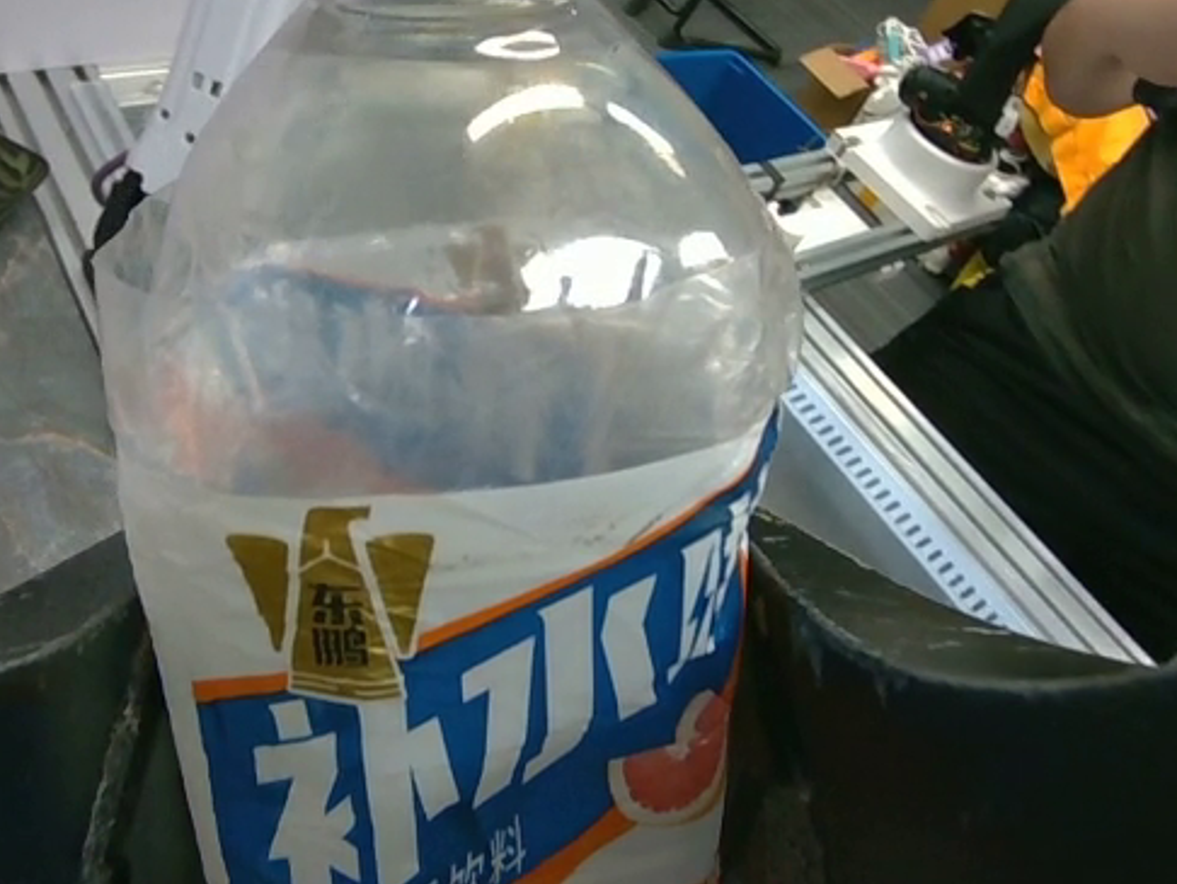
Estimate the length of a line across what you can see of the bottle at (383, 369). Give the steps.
Physical size ≈ 5.9 cm
Edges: (110, 404), (797, 318)
Size in the image = sqrt((797 - 110)^2 + (404 - 318)^2) = 692 px
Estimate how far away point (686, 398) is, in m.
0.073
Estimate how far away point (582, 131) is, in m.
0.077
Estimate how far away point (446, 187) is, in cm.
7.3
